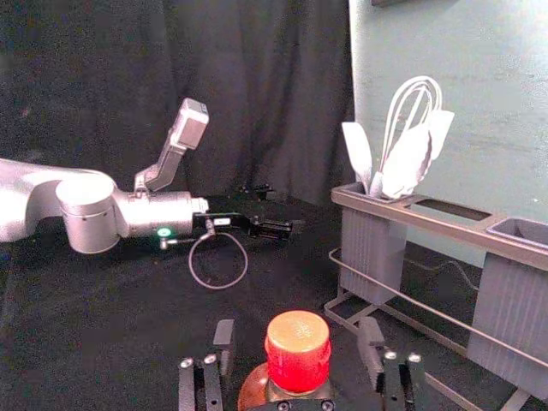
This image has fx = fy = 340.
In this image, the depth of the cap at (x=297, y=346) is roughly 13.4 cm.
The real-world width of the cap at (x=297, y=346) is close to 2.6 cm.
